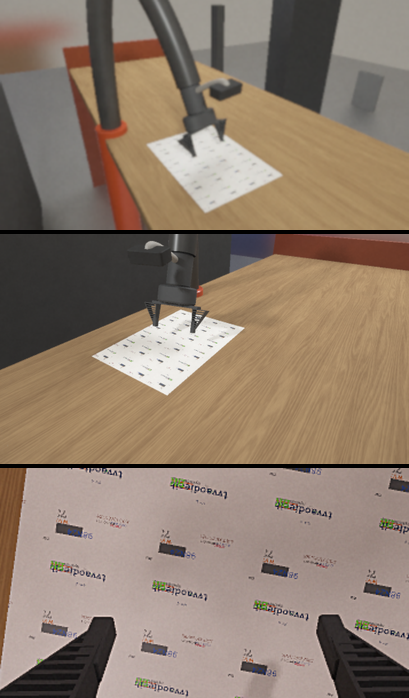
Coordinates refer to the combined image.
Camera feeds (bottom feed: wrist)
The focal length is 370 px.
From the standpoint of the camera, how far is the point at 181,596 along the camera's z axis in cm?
19.0

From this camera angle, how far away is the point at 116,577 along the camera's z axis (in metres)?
0.190

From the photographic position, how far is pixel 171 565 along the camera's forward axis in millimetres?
187

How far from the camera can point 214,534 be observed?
0.600 ft

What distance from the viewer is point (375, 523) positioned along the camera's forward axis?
0.582 feet

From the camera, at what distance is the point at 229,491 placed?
0.584 ft

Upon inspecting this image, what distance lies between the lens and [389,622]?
0.614 feet

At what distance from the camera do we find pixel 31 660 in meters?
0.202
